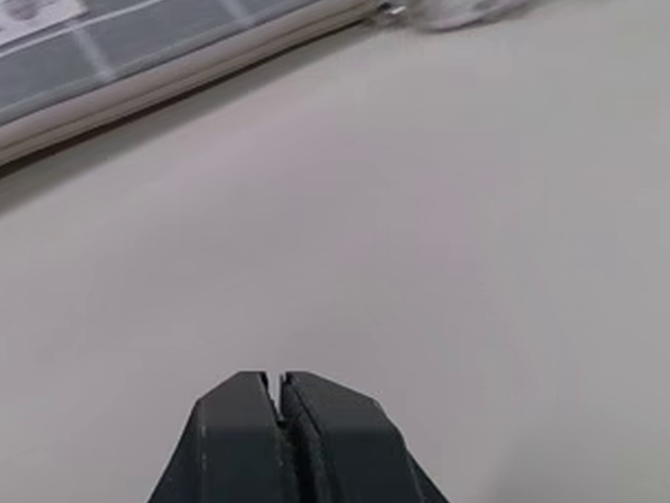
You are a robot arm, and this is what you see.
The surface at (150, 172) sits 21.1 cm from the camera.
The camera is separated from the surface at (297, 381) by 8.9 cm.
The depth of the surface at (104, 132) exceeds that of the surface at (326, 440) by 15.2 cm.
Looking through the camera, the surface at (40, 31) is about 23.9 cm away.
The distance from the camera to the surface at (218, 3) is 23.9 cm.
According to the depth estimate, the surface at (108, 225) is 19.9 cm from the camera.
